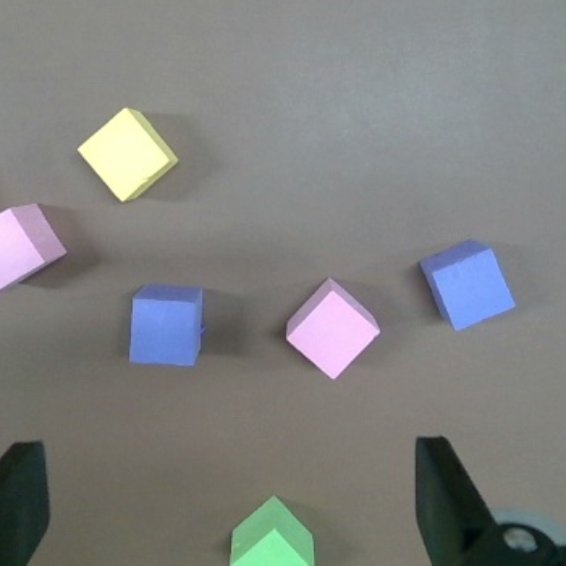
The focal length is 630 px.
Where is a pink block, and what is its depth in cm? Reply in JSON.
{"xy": [332, 329], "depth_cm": 57.1}
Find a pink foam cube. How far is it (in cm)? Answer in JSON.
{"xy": [8, 248], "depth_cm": 56.9}
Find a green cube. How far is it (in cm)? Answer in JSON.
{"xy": [272, 547], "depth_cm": 59.1}
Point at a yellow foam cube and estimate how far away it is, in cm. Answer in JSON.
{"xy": [128, 152], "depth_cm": 56.2}
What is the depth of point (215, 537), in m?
0.661
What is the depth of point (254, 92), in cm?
61.0
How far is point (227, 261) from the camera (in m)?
0.629
